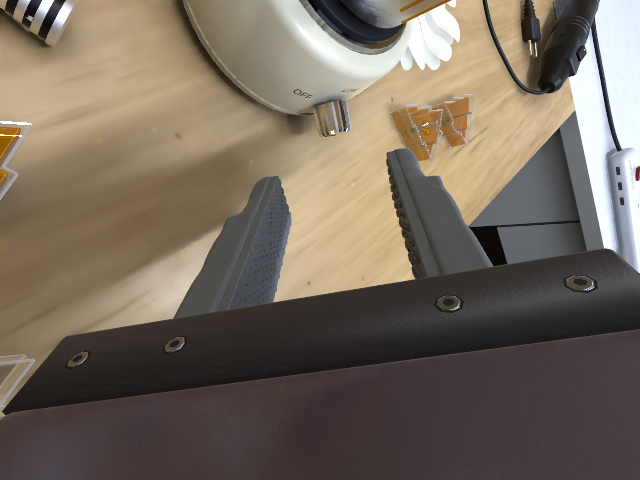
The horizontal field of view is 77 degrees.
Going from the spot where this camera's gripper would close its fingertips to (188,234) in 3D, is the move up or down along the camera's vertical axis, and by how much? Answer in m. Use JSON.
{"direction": "down", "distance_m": 0.021}

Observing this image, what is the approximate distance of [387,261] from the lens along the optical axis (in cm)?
28.2

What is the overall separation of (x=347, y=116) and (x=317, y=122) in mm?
16

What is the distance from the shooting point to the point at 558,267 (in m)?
0.07

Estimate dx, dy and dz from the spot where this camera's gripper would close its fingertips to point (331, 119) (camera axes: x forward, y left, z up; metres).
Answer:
(0.023, 0.002, 0.038)

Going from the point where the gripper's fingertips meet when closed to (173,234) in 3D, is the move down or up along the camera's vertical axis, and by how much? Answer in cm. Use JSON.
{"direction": "down", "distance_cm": 2.1}

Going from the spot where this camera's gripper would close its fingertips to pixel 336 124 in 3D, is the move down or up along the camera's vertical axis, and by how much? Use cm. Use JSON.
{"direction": "up", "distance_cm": 3.6}

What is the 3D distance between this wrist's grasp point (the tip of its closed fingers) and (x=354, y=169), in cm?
8.4

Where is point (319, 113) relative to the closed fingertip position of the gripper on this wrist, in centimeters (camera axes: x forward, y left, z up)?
(2.5, 0.8, 4.2)

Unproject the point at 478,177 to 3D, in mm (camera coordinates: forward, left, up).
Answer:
(372, -147, 58)

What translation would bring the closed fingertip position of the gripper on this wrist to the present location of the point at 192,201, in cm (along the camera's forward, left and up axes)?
(0.6, 6.8, -0.6)

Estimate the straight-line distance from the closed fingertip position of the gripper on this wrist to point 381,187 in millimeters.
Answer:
104

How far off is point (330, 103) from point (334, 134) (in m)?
0.02

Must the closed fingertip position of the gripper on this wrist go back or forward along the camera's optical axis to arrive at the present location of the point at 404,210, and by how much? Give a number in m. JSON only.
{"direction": "back", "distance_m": 0.059}

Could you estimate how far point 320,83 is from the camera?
0.19 meters

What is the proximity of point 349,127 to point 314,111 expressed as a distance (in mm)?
20

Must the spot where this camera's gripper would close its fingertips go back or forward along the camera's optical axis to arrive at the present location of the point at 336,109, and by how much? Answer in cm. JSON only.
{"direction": "forward", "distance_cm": 2.2}

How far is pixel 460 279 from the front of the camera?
0.237 ft

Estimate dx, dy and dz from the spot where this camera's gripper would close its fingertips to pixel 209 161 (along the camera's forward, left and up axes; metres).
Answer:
(0.013, 0.062, 0.015)

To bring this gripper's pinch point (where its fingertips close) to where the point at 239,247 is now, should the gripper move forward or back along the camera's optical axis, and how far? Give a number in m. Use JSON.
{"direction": "back", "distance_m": 0.057}
